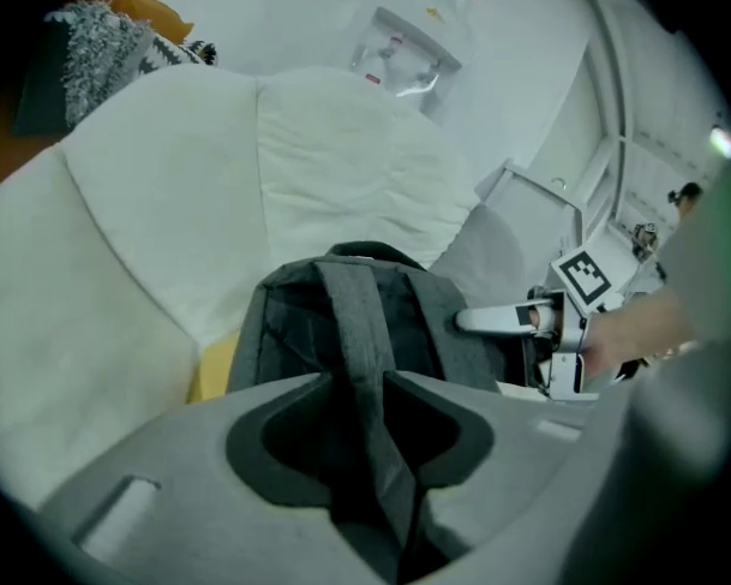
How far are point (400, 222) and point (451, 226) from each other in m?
0.116

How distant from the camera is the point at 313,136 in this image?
180 mm

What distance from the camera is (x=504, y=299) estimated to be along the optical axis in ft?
1.077

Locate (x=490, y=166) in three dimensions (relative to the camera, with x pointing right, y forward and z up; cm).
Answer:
(68.7, 75.5, 68.0)

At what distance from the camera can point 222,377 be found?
0.486 feet

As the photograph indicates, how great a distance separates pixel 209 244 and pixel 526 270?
1.873ft

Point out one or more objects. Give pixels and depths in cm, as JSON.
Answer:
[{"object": "pale cushion", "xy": [346, 163], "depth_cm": 21.2}]

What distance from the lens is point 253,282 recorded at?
21.2 centimetres

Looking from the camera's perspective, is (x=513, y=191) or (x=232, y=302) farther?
(x=513, y=191)

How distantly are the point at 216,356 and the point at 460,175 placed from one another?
47.5 centimetres

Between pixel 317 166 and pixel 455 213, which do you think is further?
pixel 455 213

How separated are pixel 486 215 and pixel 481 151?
0.716 metres

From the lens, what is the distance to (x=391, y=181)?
258mm

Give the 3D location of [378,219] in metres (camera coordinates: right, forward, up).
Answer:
(0.022, 0.279, 0.118)

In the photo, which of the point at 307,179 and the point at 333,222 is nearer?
the point at 307,179

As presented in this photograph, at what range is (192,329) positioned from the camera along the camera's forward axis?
0.148 m

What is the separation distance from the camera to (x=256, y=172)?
0.173 metres

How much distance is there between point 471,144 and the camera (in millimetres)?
649
